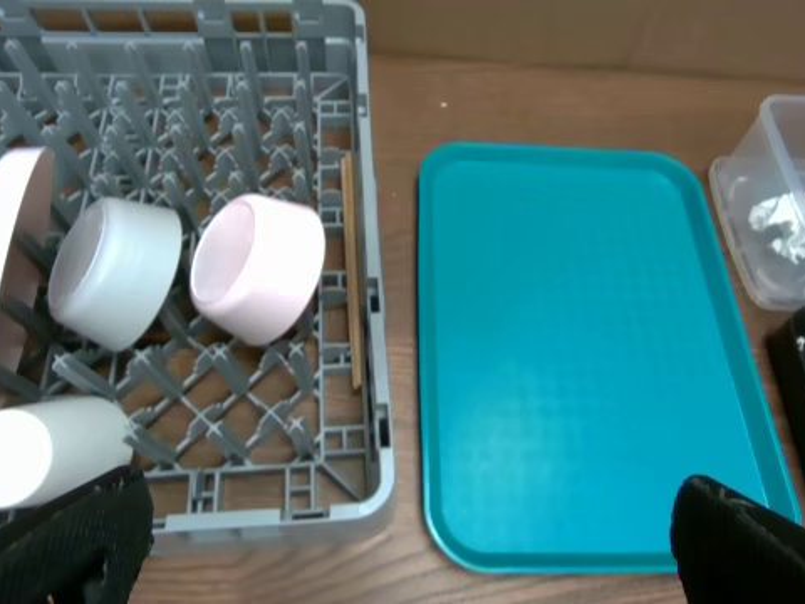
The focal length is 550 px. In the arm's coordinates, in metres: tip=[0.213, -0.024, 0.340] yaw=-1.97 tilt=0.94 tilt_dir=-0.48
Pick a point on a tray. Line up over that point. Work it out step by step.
Tray: pixel (592, 400)
Going straight down, the gripper lands at: (363, 563)
Error right in the picture ≈ 0.193 m
Error up in the picture ≈ 0.130 m
Picture right, in the arm's axes = (cos(yaw), sin(yaw)) = (cos(-1.97), sin(-1.97)) = (-0.389, -0.921)
Picture up, in the arm's axes = (-sin(yaw), cos(yaw)) = (0.921, -0.389)
Move = error right × picture right + error up × picture up = 0.193 × (-0.389, -0.921) + 0.130 × (0.921, -0.389) = (0.045, -0.228) m
Goal = tip + move = (0.213, -0.024) + (0.045, -0.228) = (0.258, -0.252) m
Length of the move = √(0.045² + (-0.228)²) = 0.232 m
Lined up before the move (within 0.02 m)? 0.232 ≥ 0.02, so no
